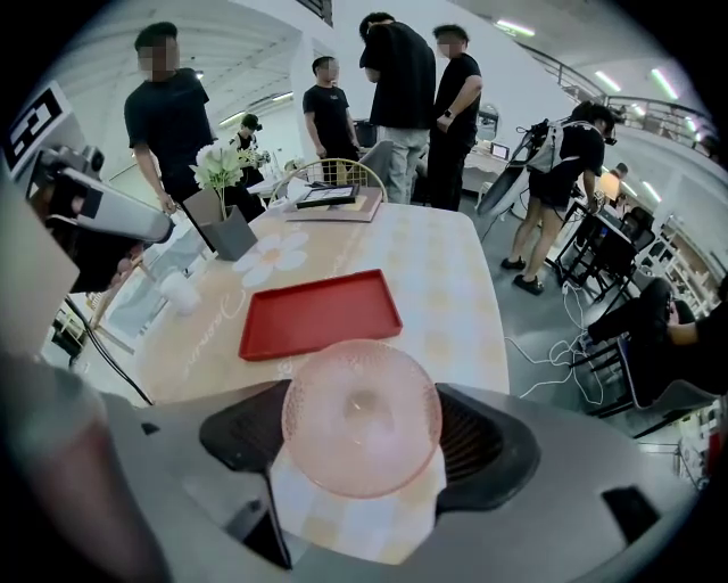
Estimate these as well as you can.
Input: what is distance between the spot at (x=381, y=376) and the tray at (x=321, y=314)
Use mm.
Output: 151 millimetres
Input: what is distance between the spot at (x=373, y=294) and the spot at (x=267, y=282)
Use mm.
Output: 183 millimetres
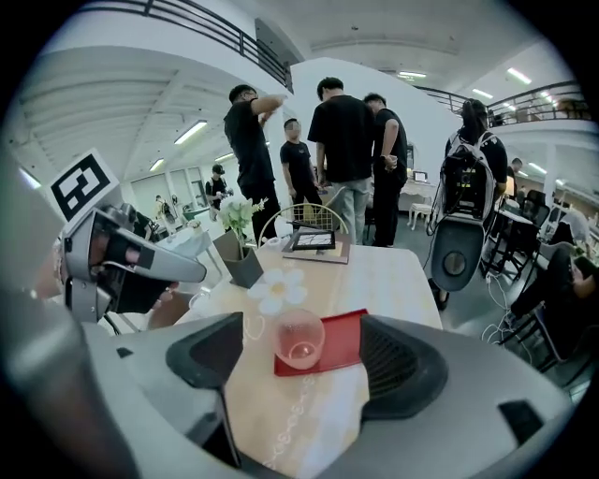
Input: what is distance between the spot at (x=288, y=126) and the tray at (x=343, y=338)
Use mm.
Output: 1977 millimetres
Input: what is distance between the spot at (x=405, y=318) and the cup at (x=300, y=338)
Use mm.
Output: 227 millimetres
